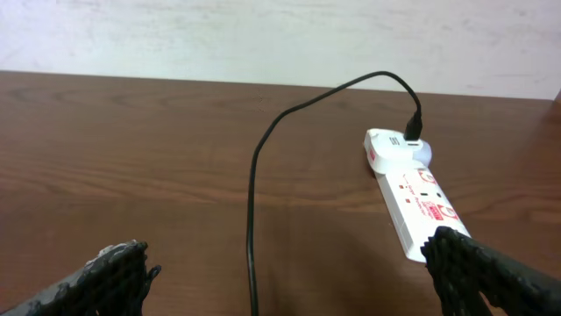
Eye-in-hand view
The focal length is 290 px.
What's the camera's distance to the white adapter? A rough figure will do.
about 28 cm

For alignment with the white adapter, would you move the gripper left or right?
right

